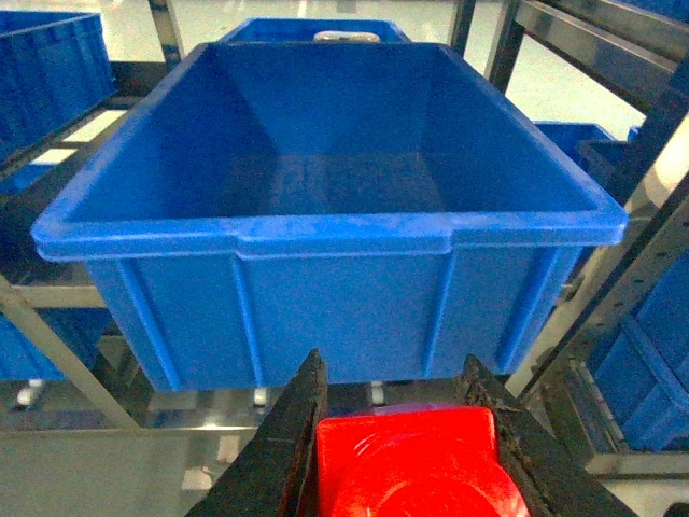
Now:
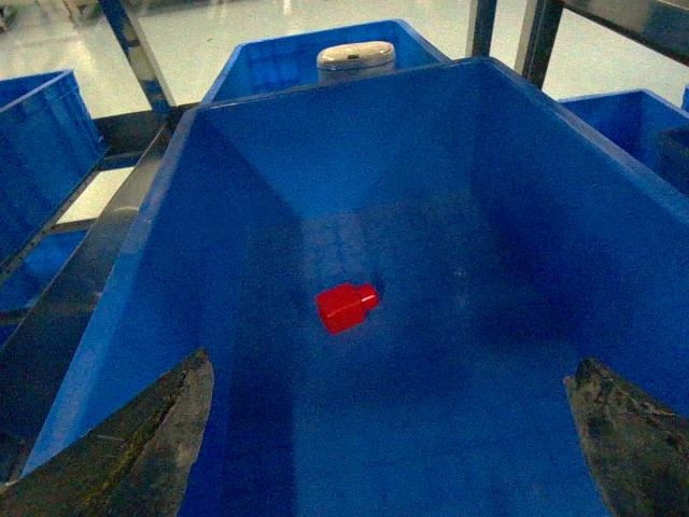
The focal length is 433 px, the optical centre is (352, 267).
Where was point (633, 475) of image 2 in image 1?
on the gripper
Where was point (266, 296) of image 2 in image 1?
[239, 198]
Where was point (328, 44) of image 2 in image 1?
[328, 30]
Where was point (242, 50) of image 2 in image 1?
[252, 23]
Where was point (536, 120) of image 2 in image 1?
[462, 83]
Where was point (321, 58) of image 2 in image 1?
[318, 36]
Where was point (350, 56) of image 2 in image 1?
[341, 38]
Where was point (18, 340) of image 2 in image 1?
[35, 189]
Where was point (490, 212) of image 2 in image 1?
[430, 168]
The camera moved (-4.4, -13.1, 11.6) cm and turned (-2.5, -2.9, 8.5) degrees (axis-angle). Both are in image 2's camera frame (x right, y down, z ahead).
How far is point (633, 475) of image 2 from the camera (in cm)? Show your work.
Same point in image 1: it moves with the camera, so can't triangulate
Estimated depth ≈ 8.0 cm
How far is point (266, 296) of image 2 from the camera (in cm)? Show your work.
Same point in image 1: (239, 198)
Lens distortion: small
Without the rotation = (239, 198) rotated by (2.5, 2.9, -8.5) degrees = (251, 195)
Disparity in y = 195 - 296 = -101 px
Pixels from centre = 195 - 267 = -72 px
Depth = (focal length * move down - pixels from centre * move ahead) / disparity = (433 * (-13.1) - (-72) * 11.6) / (-101) = (-5672.3 - (-835.2)) / (-101) = -4837.1 / (-101) = 47.9 cm
